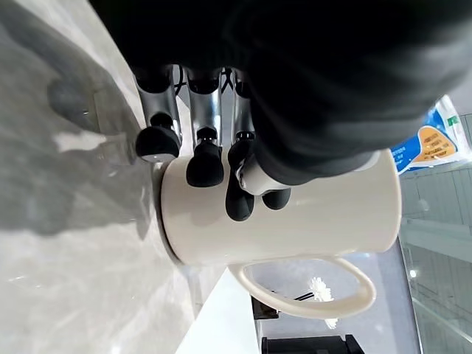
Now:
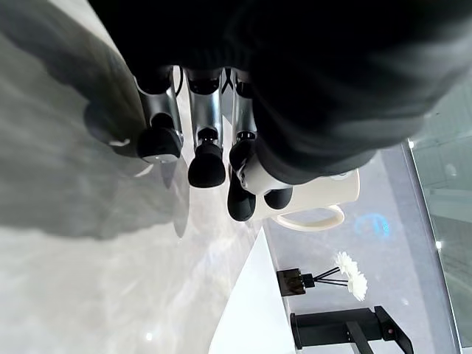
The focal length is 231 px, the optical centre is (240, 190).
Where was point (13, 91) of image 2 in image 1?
out of view
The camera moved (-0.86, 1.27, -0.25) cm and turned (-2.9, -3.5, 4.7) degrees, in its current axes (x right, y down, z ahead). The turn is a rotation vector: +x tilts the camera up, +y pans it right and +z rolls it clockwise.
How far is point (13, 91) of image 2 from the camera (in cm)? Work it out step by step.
Same point in image 1: out of view, so can't triangulate
Depth by eye ≈ 6.5 cm
